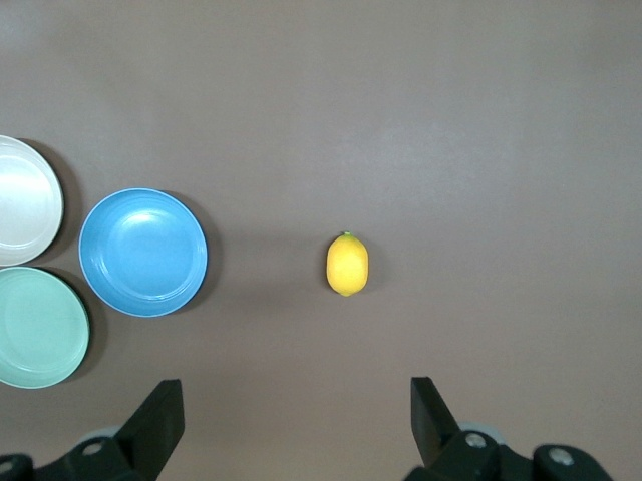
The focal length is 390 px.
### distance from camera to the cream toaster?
I can't tell, because I don't see any cream toaster.

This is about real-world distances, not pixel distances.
### Please compute the straight-line distance between the spot at pixel x=551, y=406 and the spot at pixel x=377, y=273.
~35 centimeters

### At which pixel can you see a lemon, and how far away, in cm?
x=348, y=265, 54 centimeters

### Straight-line distance, the spot at pixel x=347, y=333 to the spot at pixel x=232, y=138?
~35 centimeters

